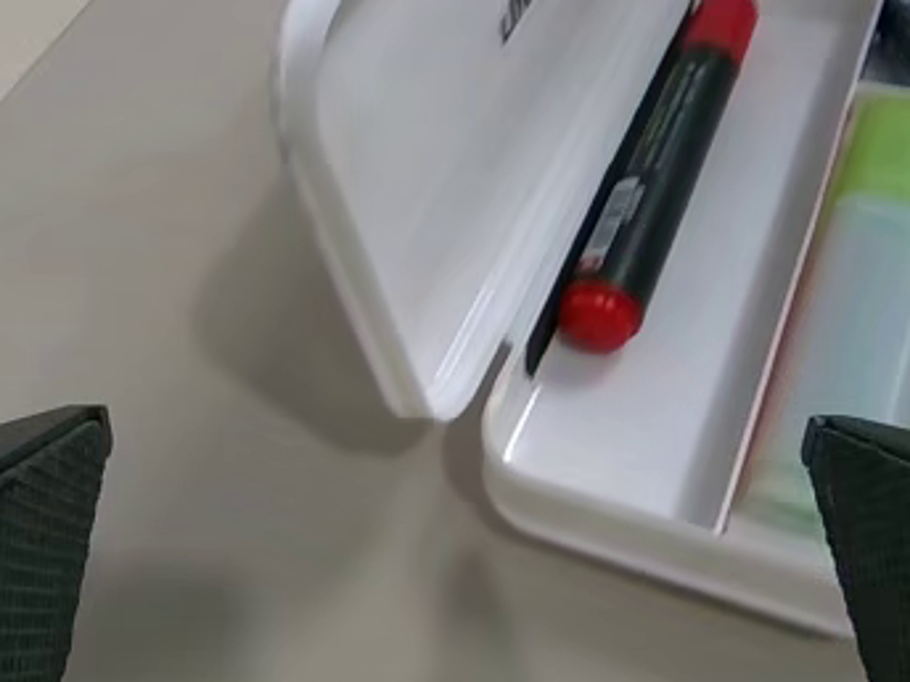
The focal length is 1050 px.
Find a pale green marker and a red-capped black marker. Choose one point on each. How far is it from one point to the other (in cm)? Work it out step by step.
Pale green marker: pixel (871, 302), depth ~ 20.0 cm
Red-capped black marker: pixel (622, 255), depth ~ 21.2 cm
Difference in the image plane ~ 4.6 cm
Depth difference = 21.2 - 20.0 = 1.2 cm
Straight-line distance = sqrt(difference in the image plane**2 + depth difference**2) = sqrt(4.6**2 + 1.2**2) = 4.8 cm
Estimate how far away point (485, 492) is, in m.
0.197
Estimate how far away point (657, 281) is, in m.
0.217
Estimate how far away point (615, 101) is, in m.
0.242
